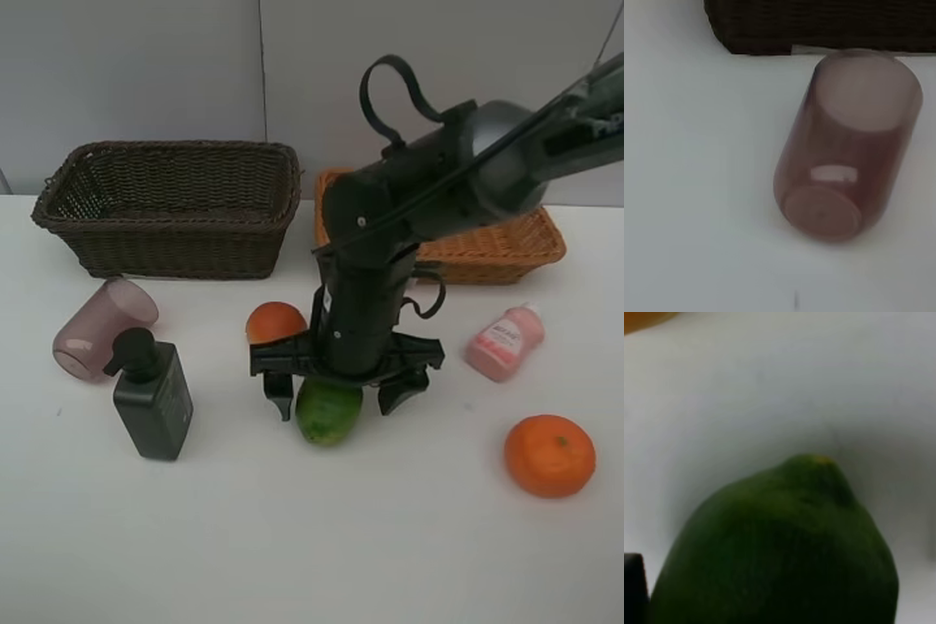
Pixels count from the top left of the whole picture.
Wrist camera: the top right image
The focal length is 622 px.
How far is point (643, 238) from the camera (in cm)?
39.0
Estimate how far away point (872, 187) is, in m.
0.355
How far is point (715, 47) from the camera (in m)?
0.498
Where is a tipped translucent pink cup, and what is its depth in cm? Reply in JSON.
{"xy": [843, 149], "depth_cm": 35.3}
